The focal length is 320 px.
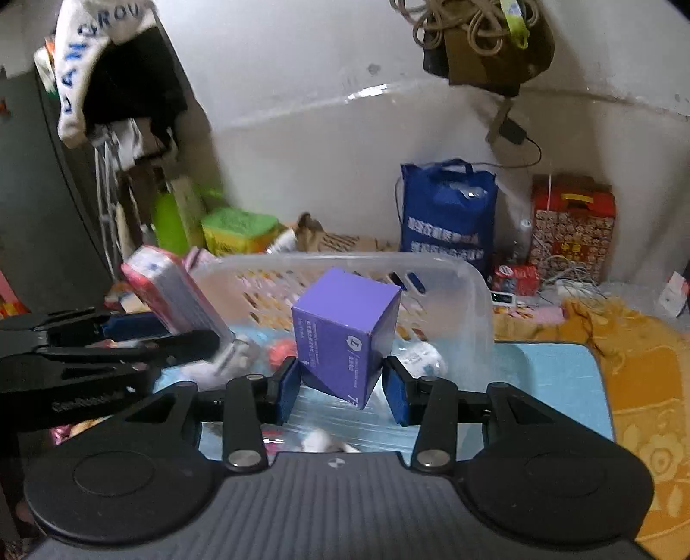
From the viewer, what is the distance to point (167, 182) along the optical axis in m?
1.141

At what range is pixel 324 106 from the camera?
2.690 feet

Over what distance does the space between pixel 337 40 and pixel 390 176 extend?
431 mm

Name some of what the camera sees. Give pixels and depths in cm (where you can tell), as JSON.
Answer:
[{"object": "light blue mat", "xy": [548, 378], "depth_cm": 26.1}, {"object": "clear plastic basket", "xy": [470, 293]}, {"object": "wall", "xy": [381, 43], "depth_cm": 65.7}, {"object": "purple box", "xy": [346, 331], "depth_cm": 11.3}, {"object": "blue bag", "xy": [446, 210], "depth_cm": 73.5}, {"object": "orange blanket", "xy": [647, 387]}]

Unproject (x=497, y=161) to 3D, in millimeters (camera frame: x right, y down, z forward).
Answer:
(415, -341, 744)

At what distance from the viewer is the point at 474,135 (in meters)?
0.730

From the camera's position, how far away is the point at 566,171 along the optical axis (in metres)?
0.676

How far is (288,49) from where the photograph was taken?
73.3 centimetres

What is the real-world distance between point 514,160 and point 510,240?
9.89 inches

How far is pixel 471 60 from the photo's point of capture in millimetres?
454

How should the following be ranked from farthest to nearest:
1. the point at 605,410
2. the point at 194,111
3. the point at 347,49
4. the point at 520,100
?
the point at 194,111 → the point at 347,49 → the point at 520,100 → the point at 605,410

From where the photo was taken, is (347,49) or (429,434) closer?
(429,434)

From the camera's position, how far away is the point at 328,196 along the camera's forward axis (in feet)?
3.279

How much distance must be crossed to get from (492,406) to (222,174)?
1.200 meters

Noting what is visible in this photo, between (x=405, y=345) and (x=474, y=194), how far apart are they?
586mm

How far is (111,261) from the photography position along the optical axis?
1.349m

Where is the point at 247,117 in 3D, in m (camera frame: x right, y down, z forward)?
(-0.312, -0.556, 0.911)

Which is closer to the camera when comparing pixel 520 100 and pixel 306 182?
pixel 520 100
